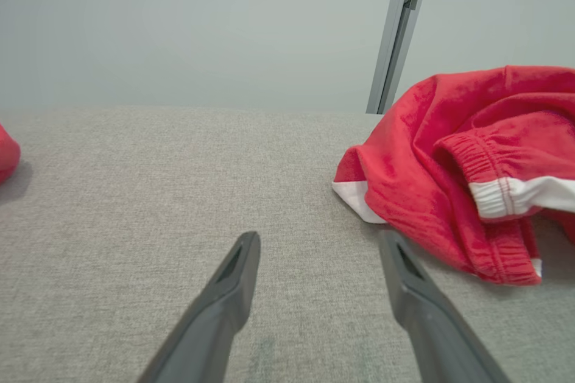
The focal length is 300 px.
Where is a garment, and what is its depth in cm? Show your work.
Location: (504, 145)
Edges: (509, 66), (535, 283)
Apparent span = √((535 − 509)² + (283 − 66)²) = 219 px
True span ≈ 13.3 cm
Distance from the camera = focal length × true span / apparent span = 300 × 13.3 / 219 = 18.2 cm
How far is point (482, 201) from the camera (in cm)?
16.1
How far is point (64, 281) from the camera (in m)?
0.155
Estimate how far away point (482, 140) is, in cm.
17.2
